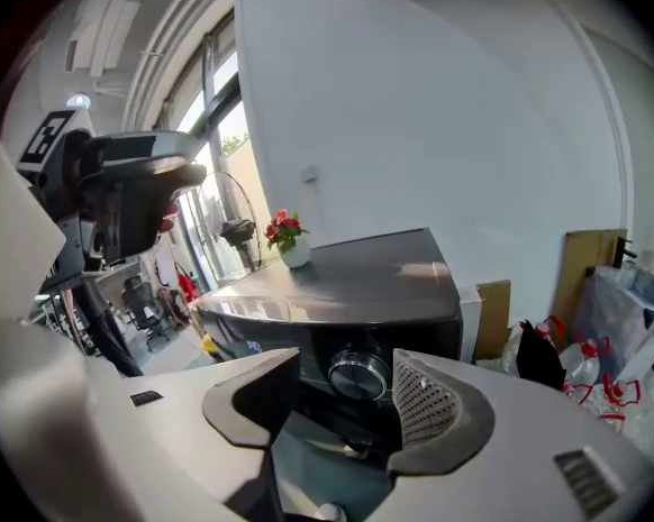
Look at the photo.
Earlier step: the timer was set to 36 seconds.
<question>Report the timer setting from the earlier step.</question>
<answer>36 seconds</answer>
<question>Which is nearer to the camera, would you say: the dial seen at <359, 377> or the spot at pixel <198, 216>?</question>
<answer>the dial seen at <359, 377></answer>
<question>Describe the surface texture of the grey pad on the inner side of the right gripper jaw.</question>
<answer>It is covered in a grid of small dots or holes.</answer>
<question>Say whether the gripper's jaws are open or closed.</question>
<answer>The gripper's jaws are open, with a gap between them.</answer>
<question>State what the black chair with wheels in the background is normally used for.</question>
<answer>Sitting on</answer>
